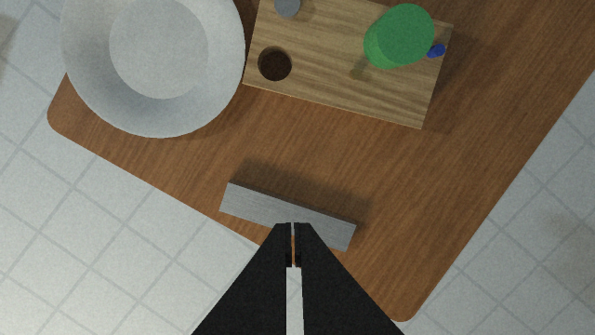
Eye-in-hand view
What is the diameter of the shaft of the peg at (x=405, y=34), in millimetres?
about 41 mm
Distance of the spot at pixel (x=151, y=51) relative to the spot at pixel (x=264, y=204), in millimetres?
about 172 mm
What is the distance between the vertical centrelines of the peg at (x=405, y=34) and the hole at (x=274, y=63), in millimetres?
about 94 mm
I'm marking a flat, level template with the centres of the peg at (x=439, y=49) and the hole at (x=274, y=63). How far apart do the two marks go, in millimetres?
about 130 mm
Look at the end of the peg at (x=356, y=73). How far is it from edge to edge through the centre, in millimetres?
about 9 mm
